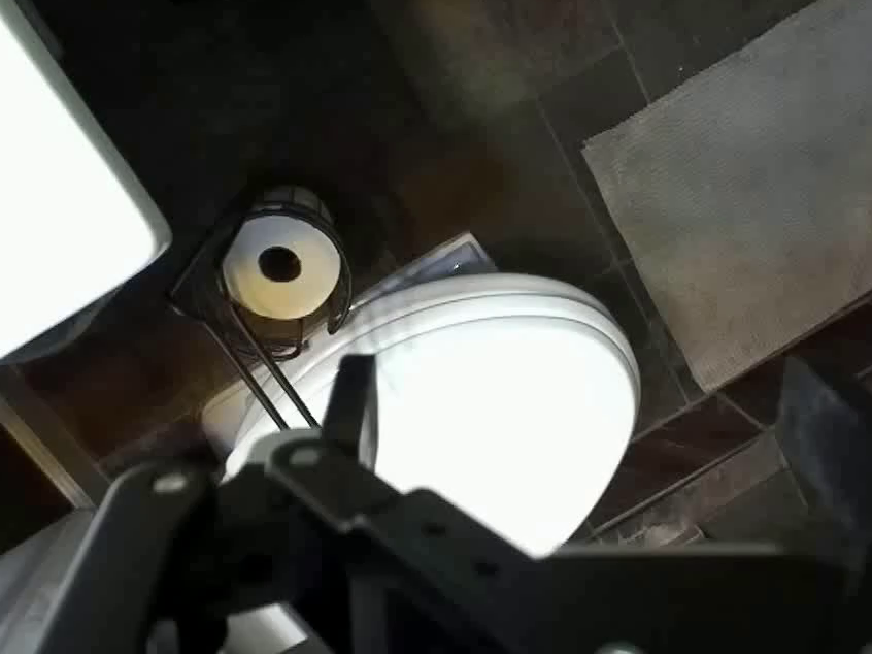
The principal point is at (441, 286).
[request] What translation vector, in m, points from the camera to the white roll? Axes: x right, y down, z forward.
[reply] (-0.184, -0.034, 0.876)
[request] Measured from the camera, what are the coordinates of the toilet lid along x right, y down, z forward? Please use m.
[reply] (0.069, 0.089, 0.798)
